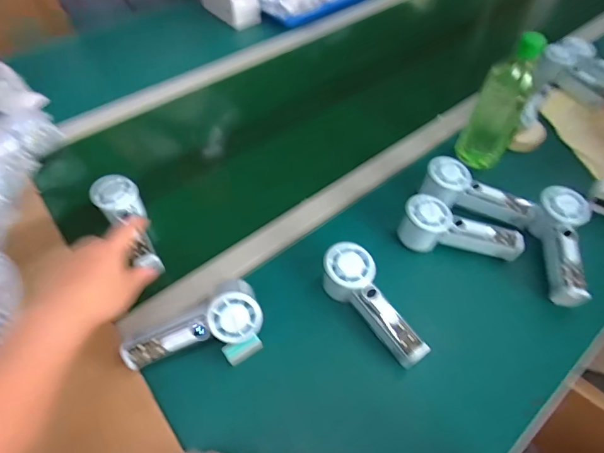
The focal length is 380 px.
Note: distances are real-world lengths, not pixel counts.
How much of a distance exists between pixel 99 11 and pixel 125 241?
2.879 feet

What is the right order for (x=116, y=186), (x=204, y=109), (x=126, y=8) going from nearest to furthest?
(x=116, y=186) < (x=126, y=8) < (x=204, y=109)

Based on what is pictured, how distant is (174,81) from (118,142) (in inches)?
27.89

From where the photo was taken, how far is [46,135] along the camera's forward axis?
25.44 inches

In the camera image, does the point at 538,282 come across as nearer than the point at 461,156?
Yes

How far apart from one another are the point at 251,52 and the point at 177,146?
1.997ft

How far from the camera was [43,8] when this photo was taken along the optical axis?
63.84 inches

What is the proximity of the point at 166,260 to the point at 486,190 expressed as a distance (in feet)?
4.22

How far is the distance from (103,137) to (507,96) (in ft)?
4.22

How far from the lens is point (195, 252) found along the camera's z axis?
1528 millimetres

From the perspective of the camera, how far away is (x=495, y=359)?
51.7cm

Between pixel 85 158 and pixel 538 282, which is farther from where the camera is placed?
pixel 85 158

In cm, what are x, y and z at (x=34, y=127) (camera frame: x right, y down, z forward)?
(-44.4, -16.4, 63.6)

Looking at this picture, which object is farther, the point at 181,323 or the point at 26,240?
the point at 26,240

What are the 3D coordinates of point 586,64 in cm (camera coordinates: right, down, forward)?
(57.2, -32.5, 77.1)

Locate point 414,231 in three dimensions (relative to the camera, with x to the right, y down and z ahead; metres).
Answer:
(0.147, 0.006, 0.502)

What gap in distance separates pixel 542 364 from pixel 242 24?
91.2 cm

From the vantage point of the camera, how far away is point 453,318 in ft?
1.78

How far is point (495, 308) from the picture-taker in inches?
20.12

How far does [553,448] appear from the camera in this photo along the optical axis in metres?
0.81

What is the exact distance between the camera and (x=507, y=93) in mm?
523

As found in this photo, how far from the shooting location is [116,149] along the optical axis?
1.38 m

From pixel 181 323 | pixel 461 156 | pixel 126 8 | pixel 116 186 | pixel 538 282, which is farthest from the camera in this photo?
pixel 126 8
